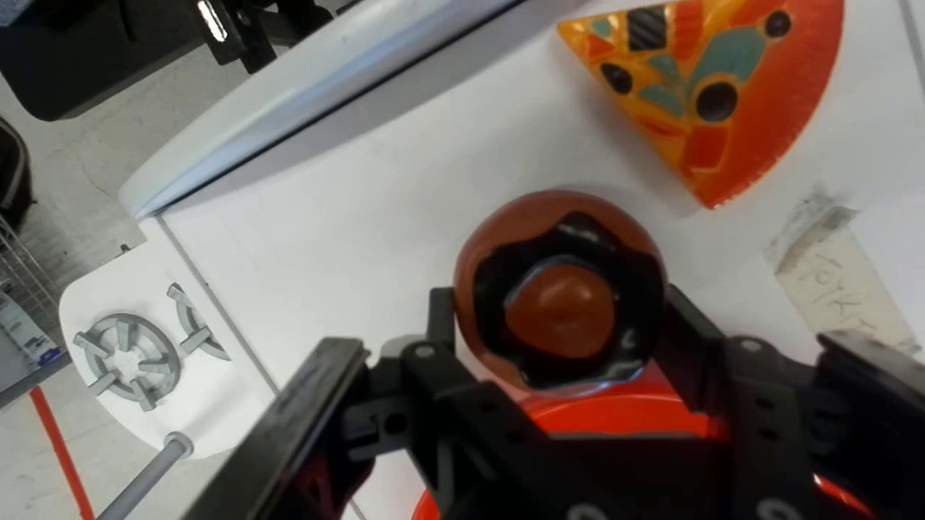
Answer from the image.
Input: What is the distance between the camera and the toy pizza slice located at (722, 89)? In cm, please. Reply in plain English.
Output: That's 14.1 cm.
